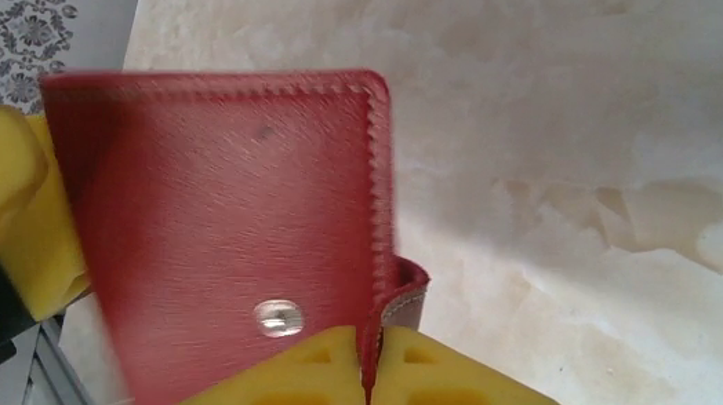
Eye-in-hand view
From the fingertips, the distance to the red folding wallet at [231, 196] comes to 4.3 centimeters.
